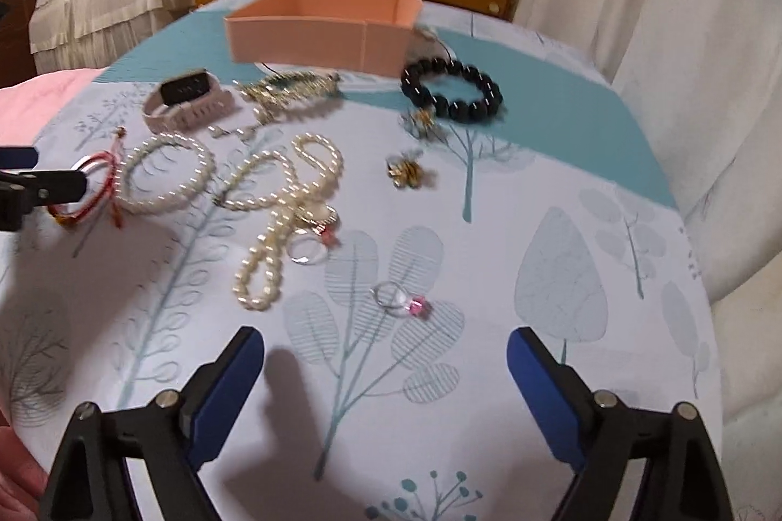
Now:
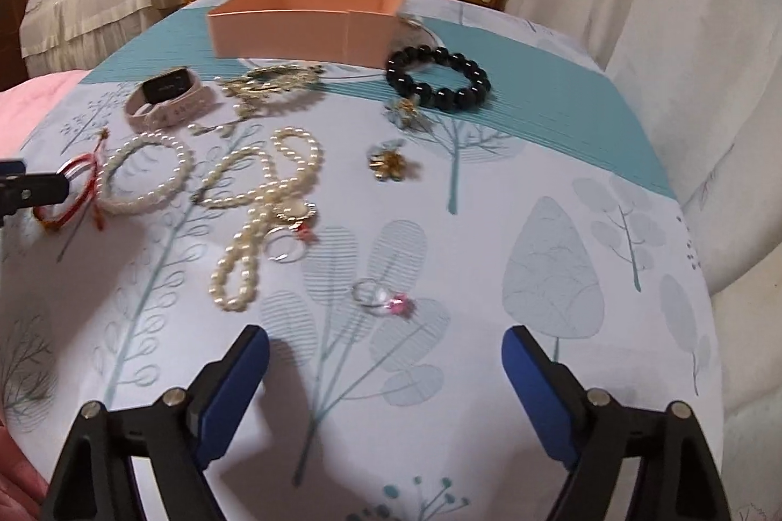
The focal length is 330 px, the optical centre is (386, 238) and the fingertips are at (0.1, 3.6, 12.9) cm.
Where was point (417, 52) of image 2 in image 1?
[431, 63]
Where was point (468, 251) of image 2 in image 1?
[482, 257]
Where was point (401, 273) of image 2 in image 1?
[419, 277]
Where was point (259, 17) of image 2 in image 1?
[277, 24]
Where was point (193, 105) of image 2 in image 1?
[212, 108]
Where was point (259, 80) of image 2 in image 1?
[277, 86]
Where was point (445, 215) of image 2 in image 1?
[460, 222]
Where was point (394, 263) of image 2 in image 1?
[412, 268]
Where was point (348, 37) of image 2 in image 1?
[365, 47]
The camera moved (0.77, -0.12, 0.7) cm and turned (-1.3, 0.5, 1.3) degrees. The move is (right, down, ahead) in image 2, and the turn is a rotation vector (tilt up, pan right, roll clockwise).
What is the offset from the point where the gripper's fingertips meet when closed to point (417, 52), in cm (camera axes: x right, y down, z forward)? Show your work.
Same point in image 1: (431, 63)
Lens distortion: too large to triangulate
Depth ≈ 25.2 cm
Right of the camera ≈ 2.7 cm
Down from the camera ≈ -16.1 cm
From the fingertips = (right, down, depth) - fingertips = (2.7, -16.1, 25.2) - (0.1, 3.6, 12.9) = (2.6, -19.7, 12.3) cm
Between the fingers? no
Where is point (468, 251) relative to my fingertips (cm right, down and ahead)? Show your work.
Same point in image 1: (482, 257)
Lens distortion: too large to triangulate
Depth ≈ 15.2 cm
Right of the camera = (x - centre x) · depth / focal length = (468 - 386) · 15.2 / 330 = 3.8 cm
Down from the camera = (y - centre y) · depth / focal length = (251 - 238) · 15.2 / 330 = 0.6 cm
From the fingertips = (right, down, depth) - fingertips = (3.8, 0.6, 15.2) - (0.1, 3.6, 12.9) = (3.7, -3.0, 2.3) cm
Between the fingers? no
